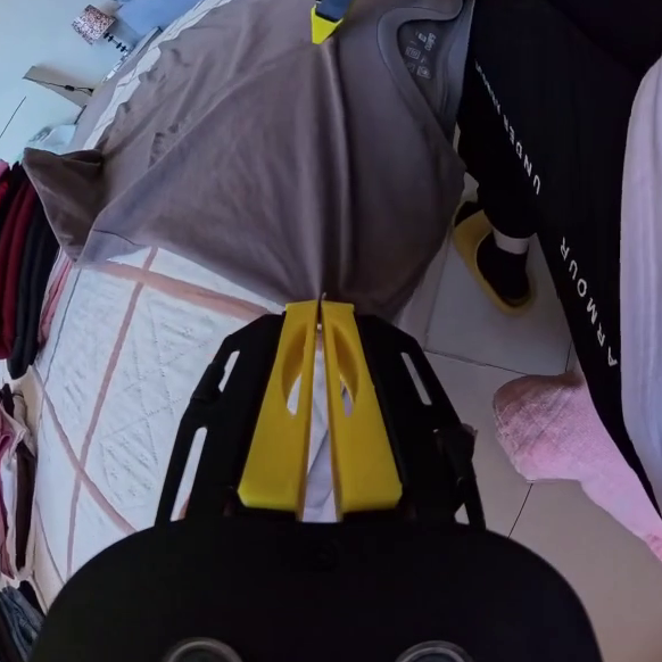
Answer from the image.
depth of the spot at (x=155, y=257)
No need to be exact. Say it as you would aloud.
Twenty-five centimetres.

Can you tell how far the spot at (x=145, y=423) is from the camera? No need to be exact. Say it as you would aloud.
Twenty-one centimetres.

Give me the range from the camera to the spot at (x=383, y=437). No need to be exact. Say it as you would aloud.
Eight centimetres.

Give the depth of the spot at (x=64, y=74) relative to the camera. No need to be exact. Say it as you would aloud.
One hundred thirty centimetres.

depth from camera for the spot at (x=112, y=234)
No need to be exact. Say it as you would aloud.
Twenty-seven centimetres.

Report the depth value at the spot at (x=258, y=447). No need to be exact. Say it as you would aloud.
Seven centimetres.

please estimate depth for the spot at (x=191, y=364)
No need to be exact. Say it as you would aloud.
Twenty-one centimetres.

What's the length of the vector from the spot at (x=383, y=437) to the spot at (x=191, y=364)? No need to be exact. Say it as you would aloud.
Seventeen centimetres.

